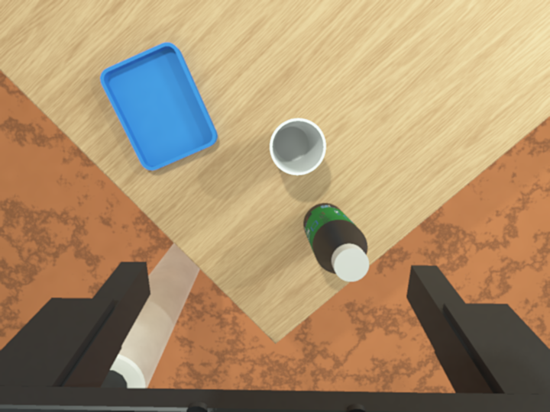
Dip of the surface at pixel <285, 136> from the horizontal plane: 0°
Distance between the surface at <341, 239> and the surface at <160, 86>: 26 centimetres
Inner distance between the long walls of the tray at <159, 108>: 8 centimetres
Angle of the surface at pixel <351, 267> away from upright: 90°
